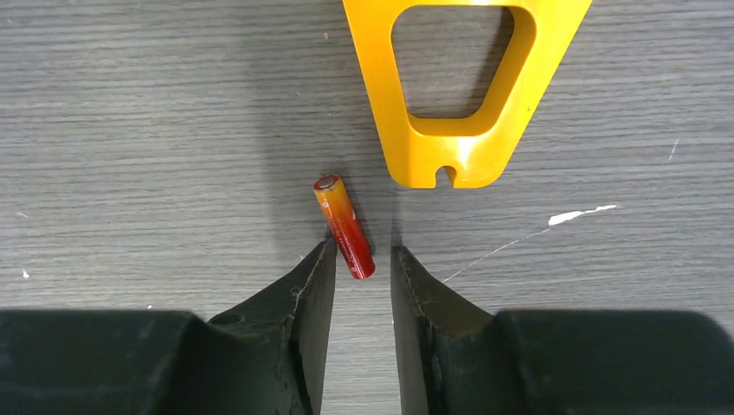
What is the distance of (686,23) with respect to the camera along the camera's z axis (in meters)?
0.11

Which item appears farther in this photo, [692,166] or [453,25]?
[692,166]

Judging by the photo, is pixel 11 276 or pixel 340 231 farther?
pixel 11 276

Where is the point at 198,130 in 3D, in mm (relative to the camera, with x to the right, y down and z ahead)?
(-57, -26, 125)

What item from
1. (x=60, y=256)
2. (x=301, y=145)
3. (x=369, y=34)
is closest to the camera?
(x=369, y=34)

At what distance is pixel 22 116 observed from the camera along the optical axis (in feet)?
0.40

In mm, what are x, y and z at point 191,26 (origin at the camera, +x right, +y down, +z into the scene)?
(-52, -53, 108)

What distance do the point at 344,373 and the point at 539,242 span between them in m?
0.12

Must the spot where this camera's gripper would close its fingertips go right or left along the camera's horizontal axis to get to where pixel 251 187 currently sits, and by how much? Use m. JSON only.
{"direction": "left", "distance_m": 0.040}

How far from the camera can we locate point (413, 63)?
0.12 m

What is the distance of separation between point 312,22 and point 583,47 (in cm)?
8.3

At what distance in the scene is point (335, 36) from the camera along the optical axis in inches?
4.34

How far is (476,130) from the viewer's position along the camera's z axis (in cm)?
11.3

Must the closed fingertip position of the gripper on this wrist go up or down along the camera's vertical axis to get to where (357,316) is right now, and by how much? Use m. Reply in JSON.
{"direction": "down", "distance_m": 0.034}

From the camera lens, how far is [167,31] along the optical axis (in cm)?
10.9

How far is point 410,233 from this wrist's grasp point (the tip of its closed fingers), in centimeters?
2.1

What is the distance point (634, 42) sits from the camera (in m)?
0.11

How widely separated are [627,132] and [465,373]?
0.12 metres

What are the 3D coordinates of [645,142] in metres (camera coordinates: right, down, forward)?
(0.097, -0.024, 0.131)

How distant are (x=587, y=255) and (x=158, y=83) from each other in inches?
6.86

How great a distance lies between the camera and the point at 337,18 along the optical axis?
0.11 metres

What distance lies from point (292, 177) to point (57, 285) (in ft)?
0.39

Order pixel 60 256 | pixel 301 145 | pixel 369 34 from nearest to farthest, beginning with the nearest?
pixel 369 34, pixel 301 145, pixel 60 256

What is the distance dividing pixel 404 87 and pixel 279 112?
0.136 ft

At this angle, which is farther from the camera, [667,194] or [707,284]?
[707,284]

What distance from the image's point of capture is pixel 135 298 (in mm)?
166

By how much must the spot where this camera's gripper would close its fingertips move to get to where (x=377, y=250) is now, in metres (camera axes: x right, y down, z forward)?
(0.007, 0.000, 0.004)
